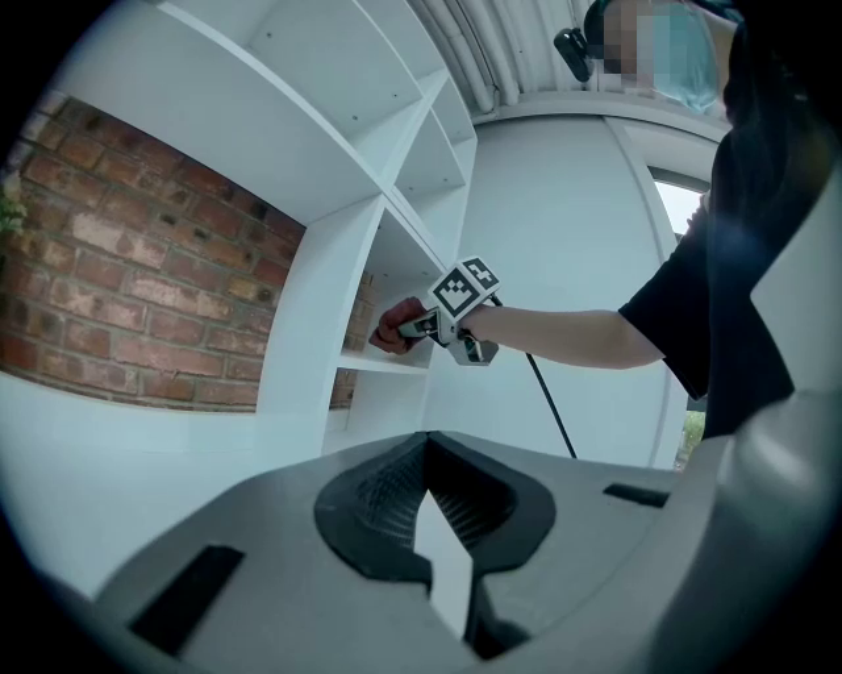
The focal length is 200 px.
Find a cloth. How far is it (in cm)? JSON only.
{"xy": [390, 325], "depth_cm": 39.2}
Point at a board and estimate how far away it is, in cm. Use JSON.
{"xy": [382, 363], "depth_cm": 33.1}
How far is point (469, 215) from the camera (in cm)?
91.2
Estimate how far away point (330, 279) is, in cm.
26.9
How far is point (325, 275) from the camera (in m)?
0.28
